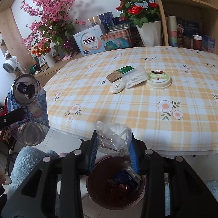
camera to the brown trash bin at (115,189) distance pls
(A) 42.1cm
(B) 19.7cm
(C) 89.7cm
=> (A) 42.1cm
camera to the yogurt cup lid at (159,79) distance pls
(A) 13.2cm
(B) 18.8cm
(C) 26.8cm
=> (C) 26.8cm
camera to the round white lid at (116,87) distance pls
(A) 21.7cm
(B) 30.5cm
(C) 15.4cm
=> (B) 30.5cm
